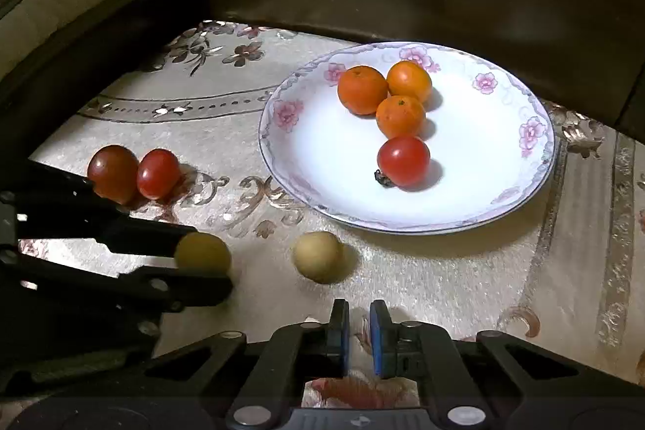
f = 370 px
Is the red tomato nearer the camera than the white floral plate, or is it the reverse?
the white floral plate
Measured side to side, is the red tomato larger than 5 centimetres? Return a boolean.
false
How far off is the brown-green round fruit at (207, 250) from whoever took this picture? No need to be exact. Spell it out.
seventeen centimetres
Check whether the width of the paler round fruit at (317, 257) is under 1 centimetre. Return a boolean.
false
